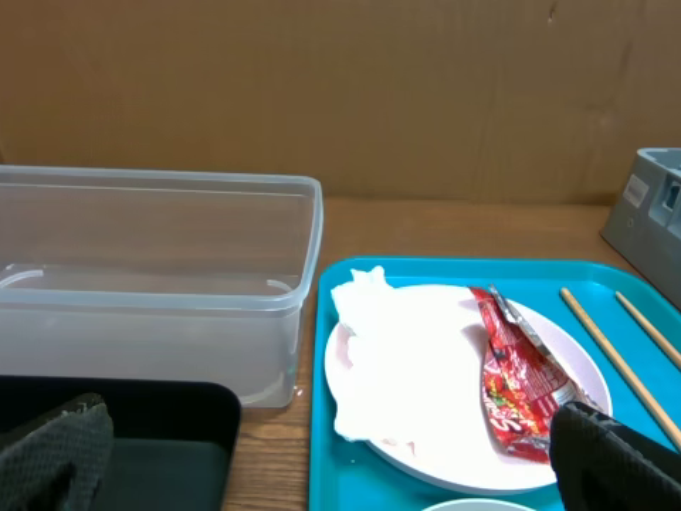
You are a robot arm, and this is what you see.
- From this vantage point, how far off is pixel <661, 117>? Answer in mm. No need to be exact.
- Somewhere near 564 mm.
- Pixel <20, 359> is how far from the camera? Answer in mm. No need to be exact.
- It's 270 mm away.
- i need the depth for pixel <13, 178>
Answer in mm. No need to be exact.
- The depth is 394 mm.
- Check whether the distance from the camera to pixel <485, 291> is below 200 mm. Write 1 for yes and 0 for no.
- 0
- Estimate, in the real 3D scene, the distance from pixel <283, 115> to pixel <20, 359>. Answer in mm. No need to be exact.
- About 402 mm.
